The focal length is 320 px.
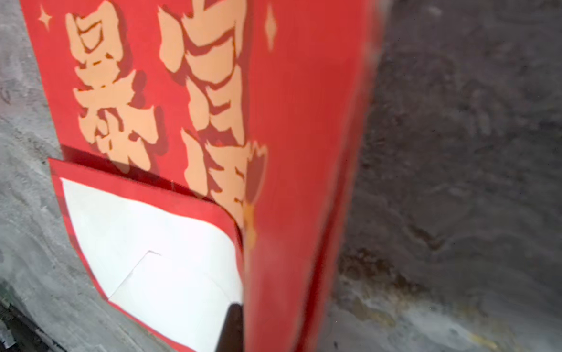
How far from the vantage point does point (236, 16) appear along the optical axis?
8.6 cm

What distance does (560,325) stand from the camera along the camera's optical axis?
87 mm

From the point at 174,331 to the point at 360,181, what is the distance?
0.468 ft

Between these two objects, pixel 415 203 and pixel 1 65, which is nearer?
pixel 415 203

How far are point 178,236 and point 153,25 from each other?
8.4 cm

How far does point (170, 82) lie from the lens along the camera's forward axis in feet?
0.364

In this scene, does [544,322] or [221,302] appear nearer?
[544,322]

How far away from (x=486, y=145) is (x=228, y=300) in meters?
0.109

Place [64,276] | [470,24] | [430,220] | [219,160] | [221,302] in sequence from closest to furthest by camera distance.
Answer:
[470,24], [430,220], [219,160], [221,302], [64,276]

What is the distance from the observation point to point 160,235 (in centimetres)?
15.2

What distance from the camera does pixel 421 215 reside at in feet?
0.304

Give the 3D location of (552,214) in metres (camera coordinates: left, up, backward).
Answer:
(-0.059, -0.007, -0.078)

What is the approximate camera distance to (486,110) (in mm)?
76

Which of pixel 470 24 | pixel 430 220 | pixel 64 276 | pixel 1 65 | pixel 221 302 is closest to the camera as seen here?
pixel 470 24

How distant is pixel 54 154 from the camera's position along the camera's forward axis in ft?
0.624

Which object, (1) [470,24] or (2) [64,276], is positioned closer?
(1) [470,24]

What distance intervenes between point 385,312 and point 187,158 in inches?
3.31

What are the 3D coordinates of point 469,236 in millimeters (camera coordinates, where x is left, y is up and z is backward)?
(-47, -14, -89)

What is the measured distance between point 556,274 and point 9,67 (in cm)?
26.9

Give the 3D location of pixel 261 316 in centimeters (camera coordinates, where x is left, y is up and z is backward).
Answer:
(0.6, -3.2, -8.4)

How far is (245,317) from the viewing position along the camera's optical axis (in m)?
0.088

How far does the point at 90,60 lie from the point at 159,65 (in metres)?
0.046

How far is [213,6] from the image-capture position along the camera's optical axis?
0.089 meters
